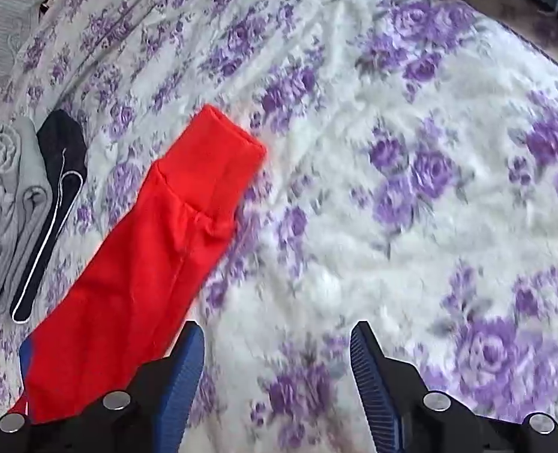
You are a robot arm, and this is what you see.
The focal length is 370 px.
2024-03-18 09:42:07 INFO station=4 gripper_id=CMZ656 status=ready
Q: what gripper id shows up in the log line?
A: CMZ656
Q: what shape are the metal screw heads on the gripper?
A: round
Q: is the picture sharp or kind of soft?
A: it's a bit soft, with fine details looking slightly smeared.
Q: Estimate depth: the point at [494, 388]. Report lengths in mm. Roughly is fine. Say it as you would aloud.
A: one hundred seven millimetres
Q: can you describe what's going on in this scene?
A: a dark two-fingered gripper is held over a light sheet with a purple flower print. a bright red piece of clothing stretches in from the lower left, with grey and dark navy folded fabric beside it. most of the right side is just open patterned sheet.
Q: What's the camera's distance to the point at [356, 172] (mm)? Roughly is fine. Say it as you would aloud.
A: one hundred seventy millimetres
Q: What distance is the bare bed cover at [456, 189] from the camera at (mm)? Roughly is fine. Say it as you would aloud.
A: one hundred thirty-eight millimetres
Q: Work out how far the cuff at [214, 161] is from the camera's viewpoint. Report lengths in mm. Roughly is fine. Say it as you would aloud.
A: two hundred twenty-two millimetres
